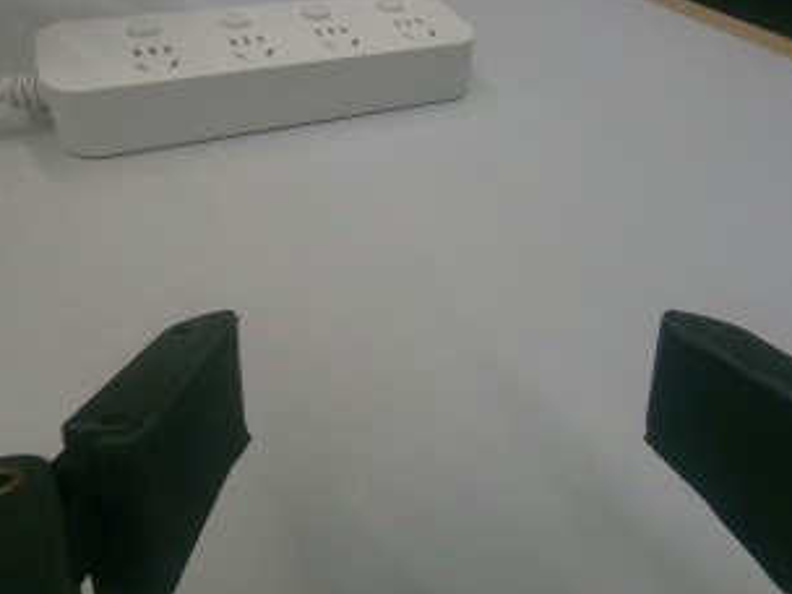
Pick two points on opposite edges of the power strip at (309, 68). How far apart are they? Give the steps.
Actual size ≈ 19.5 cm
Endpoints: (43, 92), (471, 54)
Size in pixels = √((471 − 43)² + (92 − 54)²) = 430 px
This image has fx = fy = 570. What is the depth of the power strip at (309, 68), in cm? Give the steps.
Depth = focal length × actual size / size in pixels = 570 × 19.5 / 430 = 25.8 cm
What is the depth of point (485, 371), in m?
0.185
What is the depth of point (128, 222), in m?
0.219
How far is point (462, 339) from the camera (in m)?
0.194
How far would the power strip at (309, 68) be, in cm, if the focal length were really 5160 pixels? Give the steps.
Depth = focal length × actual size / size in pixels = 5160 × 19.5 / 430 = 234.0 cm
